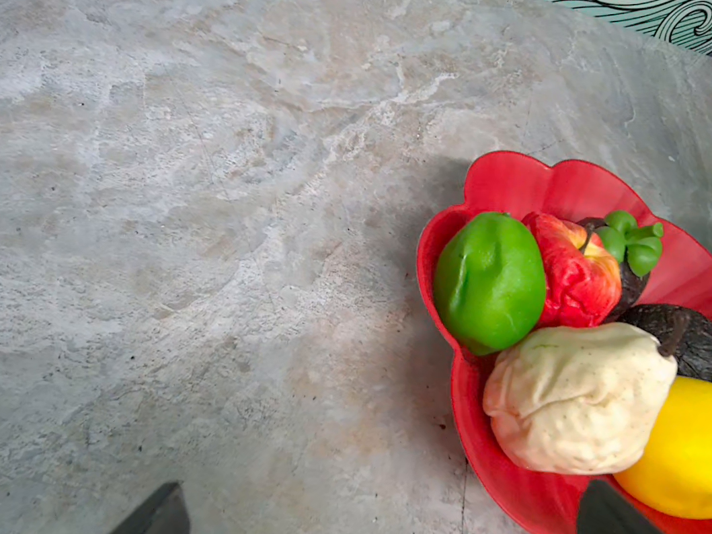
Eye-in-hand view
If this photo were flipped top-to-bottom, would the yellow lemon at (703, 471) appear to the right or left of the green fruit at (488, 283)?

Right

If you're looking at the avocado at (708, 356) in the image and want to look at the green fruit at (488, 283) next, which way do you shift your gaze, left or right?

Left

